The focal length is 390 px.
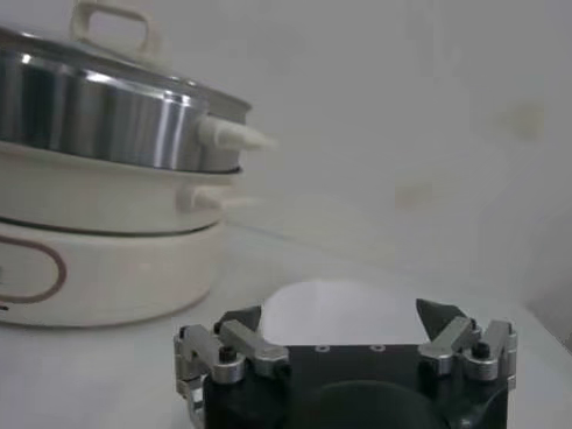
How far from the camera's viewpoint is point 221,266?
557 millimetres

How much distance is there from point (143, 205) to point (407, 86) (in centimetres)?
52.5

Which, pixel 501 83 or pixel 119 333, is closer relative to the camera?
pixel 119 333

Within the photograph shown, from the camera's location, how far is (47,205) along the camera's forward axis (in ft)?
1.008

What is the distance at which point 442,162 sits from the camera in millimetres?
674

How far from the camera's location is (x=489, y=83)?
2.101 ft

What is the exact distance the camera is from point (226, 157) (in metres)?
0.403

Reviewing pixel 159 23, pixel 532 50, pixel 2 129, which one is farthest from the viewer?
pixel 159 23

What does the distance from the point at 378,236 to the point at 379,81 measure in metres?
0.283

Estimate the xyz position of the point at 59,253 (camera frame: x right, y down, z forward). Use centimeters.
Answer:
(-17.5, 3.1, 31.6)

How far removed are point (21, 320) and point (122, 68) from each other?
216 mm

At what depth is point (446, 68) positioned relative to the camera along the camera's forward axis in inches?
25.71

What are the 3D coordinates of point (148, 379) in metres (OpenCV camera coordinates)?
(-0.105, 0.127, 0.303)

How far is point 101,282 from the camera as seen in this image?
1.096 feet

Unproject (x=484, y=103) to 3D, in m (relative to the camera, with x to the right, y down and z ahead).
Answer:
(0.349, -0.196, 0.646)

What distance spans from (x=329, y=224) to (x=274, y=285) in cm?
23.7

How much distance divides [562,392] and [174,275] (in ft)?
1.275

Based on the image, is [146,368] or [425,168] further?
[425,168]

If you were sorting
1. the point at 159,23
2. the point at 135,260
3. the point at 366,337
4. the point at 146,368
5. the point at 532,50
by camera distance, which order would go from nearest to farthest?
the point at 146,368 → the point at 135,260 → the point at 366,337 → the point at 532,50 → the point at 159,23

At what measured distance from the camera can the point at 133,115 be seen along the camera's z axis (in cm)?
30.9

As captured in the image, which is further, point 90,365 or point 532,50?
point 532,50

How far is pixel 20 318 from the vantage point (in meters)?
0.326

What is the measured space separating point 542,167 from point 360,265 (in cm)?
36.8
